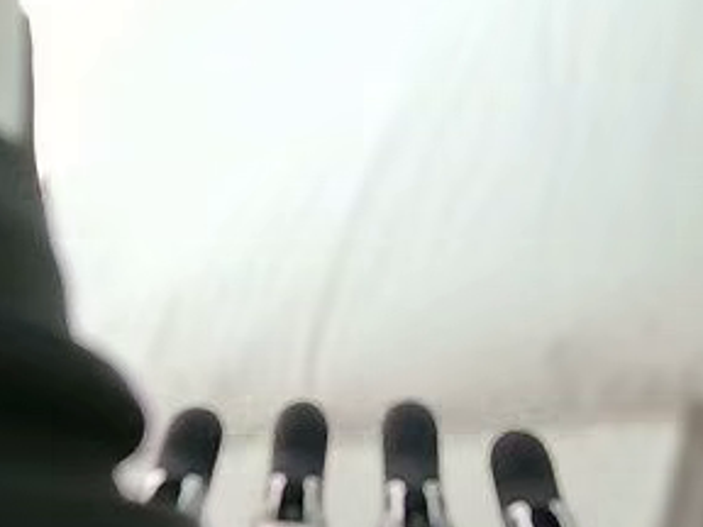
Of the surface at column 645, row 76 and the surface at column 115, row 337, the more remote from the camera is the surface at column 115, row 337.
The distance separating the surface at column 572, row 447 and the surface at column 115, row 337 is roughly 509 millimetres.
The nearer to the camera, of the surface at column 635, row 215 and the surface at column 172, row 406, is the surface at column 635, row 215.
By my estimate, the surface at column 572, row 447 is 405 millimetres from the camera.
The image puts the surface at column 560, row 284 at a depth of 391 millimetres.
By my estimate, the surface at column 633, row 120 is 392 millimetres from the camera.
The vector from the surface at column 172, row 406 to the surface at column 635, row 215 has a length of 460 millimetres.
